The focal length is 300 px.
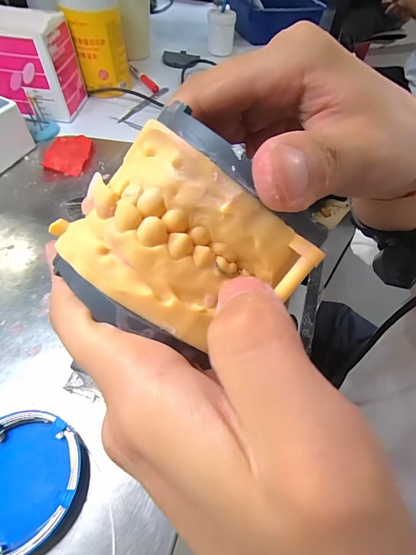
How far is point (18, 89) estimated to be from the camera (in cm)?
41.4

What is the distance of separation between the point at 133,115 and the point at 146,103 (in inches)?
1.68

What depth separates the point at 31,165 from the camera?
0.39 meters

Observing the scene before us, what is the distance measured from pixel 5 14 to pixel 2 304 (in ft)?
1.30

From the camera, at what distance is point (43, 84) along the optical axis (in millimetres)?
406

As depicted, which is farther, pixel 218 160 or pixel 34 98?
pixel 34 98

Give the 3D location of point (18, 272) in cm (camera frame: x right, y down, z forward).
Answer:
(-17.7, -0.5, 29.8)

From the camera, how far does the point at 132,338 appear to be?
0.288ft

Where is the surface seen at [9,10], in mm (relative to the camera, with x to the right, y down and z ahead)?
(-256, -347, 402)

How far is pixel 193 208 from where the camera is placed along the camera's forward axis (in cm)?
8.9

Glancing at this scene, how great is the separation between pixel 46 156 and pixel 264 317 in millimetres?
414

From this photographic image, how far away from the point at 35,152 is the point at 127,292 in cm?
39.6

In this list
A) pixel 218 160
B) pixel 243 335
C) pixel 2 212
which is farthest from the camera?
pixel 2 212

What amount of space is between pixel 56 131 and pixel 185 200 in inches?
17.12

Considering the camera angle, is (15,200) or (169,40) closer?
(15,200)

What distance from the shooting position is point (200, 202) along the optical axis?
89 millimetres

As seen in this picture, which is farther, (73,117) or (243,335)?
(73,117)

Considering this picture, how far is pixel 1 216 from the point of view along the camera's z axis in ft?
1.12

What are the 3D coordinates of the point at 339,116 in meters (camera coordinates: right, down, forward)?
(0.050, -0.061, 0.110)

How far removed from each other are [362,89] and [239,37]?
28.17 inches

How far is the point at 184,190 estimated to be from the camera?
0.09 m

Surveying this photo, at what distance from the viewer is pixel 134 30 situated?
0.55m

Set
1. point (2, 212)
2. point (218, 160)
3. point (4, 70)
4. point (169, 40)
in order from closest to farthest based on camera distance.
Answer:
point (218, 160), point (2, 212), point (4, 70), point (169, 40)
